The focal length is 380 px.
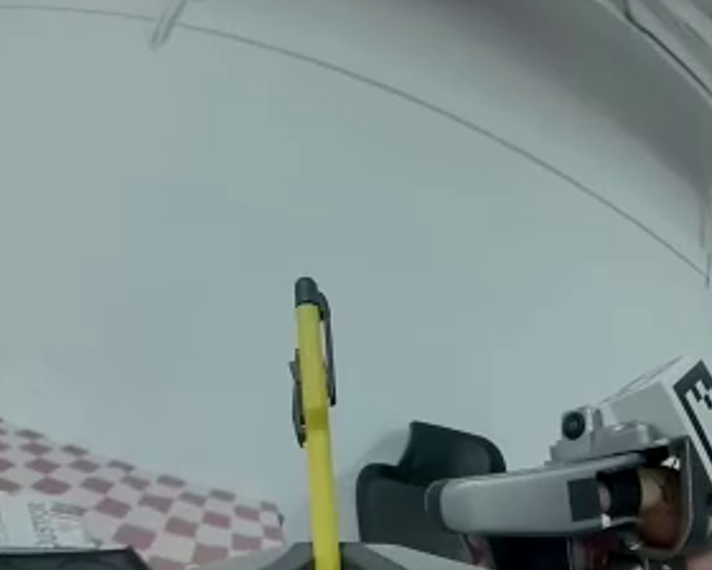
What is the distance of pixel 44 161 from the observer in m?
0.962

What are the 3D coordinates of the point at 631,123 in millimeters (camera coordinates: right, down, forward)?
(1336, -824, 1651)

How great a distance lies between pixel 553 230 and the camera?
4.476ft

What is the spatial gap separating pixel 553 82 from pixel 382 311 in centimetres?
131.6

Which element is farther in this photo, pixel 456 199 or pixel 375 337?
pixel 456 199

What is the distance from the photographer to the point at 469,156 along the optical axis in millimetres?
1328

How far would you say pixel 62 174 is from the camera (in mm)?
969

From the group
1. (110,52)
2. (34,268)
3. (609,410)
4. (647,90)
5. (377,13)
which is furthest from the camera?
(647,90)

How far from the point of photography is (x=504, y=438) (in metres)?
1.146

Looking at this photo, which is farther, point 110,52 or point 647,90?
point 647,90

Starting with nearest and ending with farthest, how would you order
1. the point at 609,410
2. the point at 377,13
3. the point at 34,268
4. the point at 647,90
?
the point at 609,410, the point at 34,268, the point at 377,13, the point at 647,90

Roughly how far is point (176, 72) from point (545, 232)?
1.370 m

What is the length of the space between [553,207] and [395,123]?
0.659 meters

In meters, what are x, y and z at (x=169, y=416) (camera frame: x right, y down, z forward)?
(-0.497, 0.339, 0.906)

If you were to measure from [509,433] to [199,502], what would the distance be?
964mm

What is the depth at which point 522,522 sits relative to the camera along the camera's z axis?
14.3 cm

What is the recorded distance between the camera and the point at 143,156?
3.412 ft

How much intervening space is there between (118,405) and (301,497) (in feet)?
1.856

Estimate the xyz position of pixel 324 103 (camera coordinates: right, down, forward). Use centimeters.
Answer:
(-9.7, -59.9, 122.7)

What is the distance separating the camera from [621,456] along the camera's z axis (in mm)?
164

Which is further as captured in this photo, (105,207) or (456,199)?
(456,199)

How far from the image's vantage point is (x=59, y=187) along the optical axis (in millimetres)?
959

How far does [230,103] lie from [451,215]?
0.786 metres
